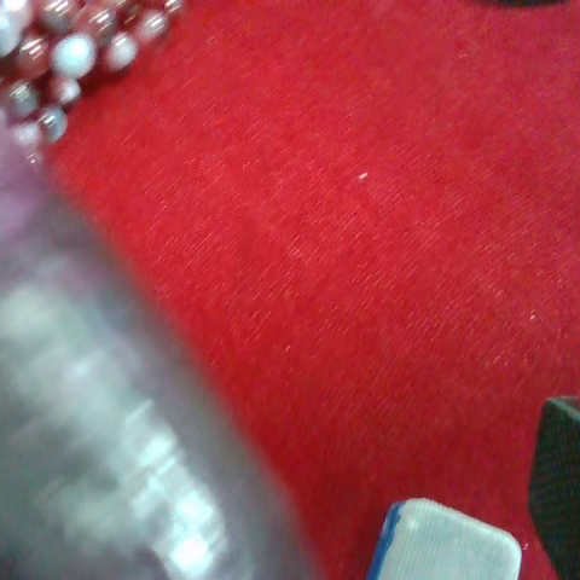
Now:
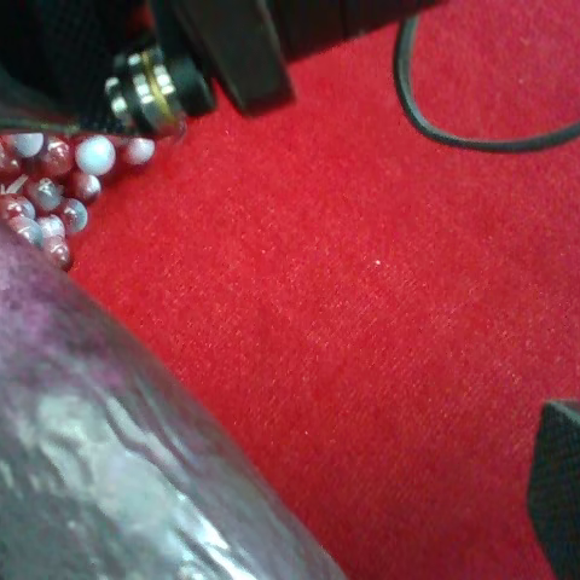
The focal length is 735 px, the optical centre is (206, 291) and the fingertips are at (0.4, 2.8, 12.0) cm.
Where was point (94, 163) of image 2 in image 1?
[73, 65]
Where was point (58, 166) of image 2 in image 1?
[35, 67]
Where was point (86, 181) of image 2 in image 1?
[63, 87]
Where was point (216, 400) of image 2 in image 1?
[197, 317]
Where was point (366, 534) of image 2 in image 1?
[346, 446]
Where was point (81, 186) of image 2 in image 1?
[59, 92]
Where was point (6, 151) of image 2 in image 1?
out of view
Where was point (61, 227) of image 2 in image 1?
[38, 134]
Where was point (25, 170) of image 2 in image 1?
[0, 71]
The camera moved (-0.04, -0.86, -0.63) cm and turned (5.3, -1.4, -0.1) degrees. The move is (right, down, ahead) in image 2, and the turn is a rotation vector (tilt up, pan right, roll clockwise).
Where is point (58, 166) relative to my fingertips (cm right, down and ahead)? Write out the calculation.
Same point in image 1: (35, 67)
Lens distortion: small, but the point shifts too little to triangulate reliably
Estimated depth ≈ 34.3 cm
Right of the camera = (x - centre x) * depth / focal length = (58 - 206) * 34.3 / 735 = -6.9 cm
Down from the camera = (y - centre y) * depth / focal length = (166 - 291) * 34.3 / 735 = -5.8 cm
From the fingertips = (right, down, depth) - fingertips = (-6.9, -5.8, 34.3) - (0.4, 2.8, 12.0) = (-7.3, -8.6, 22.3) cm
Between the fingers? no
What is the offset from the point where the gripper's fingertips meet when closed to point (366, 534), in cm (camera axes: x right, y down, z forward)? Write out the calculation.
Same point in image 1: (346, 446)
Lens distortion: small
Without the rotation = (346, 446) rotated by (-5.3, 1.4, 0.1) degrees = (368, 520)
Shift in y = 520 - 534 = -14 px
Pixels from centre = 520 - 291 = 229 px
Depth = (focal length * move down - pixels from centre * move ahead) / shift = (735 * (-0.86) - 229 * (-0.63)) / (-14) = (-632.1 - (-144.27)) / (-14) = -487.83 / (-14) = 34.8 cm
Right of the camera ≈ 7.5 cm
Down from the camera ≈ 11.4 cm
From the fingertips = (right, down, depth) - fingertips = (7.5, 11.4, 34.8) - (0.4, 2.8, 12.0) = (7.1, 8.6, 22.8) cm
Between the fingers? no
